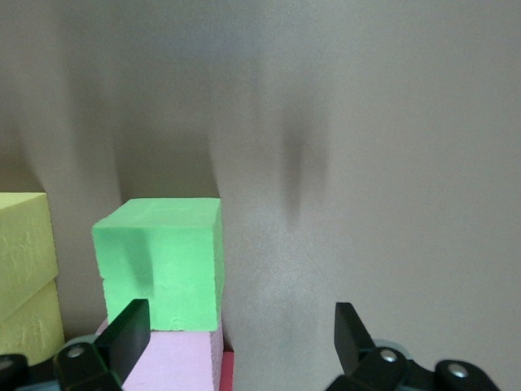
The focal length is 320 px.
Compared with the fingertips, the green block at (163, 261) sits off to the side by 3.9 cm left.
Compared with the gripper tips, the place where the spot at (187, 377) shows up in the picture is lower.
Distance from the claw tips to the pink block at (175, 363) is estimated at 4.8 cm.
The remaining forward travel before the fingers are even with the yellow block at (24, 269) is 2.4 cm.
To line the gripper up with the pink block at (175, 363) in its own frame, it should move 3.8 cm left and 2.9 cm down.
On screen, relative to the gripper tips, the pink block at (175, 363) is lower.
